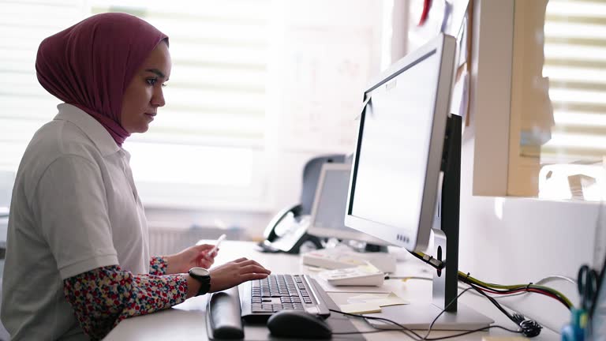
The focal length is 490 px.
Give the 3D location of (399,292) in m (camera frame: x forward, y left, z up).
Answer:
(1.19, -0.24, -0.30)

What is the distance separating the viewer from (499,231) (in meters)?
1.17

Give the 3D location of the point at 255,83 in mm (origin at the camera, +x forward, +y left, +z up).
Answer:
(3287, 323, 590)

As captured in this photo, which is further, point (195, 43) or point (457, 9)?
point (195, 43)

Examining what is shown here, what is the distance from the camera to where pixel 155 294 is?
3.00 feet

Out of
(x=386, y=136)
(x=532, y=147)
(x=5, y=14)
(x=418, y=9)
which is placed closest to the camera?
(x=386, y=136)

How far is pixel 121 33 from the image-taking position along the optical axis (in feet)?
3.70

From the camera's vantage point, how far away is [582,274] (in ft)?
2.32

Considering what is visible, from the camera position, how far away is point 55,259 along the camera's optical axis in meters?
0.92

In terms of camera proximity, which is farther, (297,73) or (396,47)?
(297,73)

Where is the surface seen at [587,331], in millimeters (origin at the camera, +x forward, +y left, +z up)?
(559, -327, -185)

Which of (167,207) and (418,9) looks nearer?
(418,9)

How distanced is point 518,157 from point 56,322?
113 cm

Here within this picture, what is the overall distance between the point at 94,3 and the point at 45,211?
2.74 meters

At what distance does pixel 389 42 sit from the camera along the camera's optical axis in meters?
2.39

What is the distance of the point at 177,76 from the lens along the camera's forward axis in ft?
10.6

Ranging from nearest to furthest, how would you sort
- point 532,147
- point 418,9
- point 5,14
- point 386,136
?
point 386,136 < point 532,147 < point 418,9 < point 5,14

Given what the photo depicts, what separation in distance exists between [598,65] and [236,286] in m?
0.92

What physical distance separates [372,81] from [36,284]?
33.4 inches

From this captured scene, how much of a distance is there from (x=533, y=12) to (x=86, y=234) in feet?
3.81

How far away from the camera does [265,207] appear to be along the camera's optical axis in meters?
3.20

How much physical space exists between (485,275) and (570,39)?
0.60 m

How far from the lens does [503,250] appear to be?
3.75 feet
